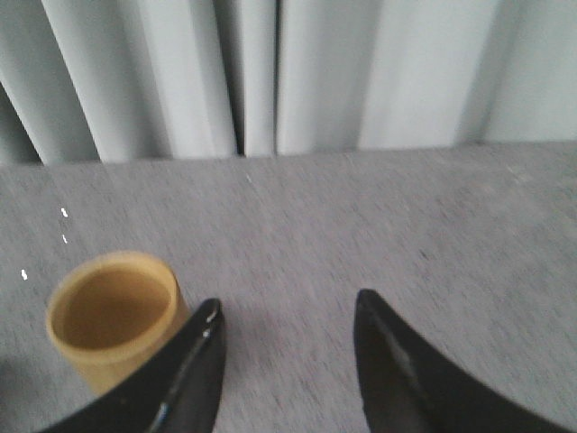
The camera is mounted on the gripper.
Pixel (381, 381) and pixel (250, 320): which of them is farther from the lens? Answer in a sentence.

Pixel (250, 320), it's more distant.

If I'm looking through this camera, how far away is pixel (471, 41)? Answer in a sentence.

Its depth is about 19.5 in.

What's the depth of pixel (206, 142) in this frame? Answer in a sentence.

I'd say 23.2 in.

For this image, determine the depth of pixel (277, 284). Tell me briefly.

17.4 in or so.

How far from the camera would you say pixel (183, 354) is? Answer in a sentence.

It's 3.3 in away.

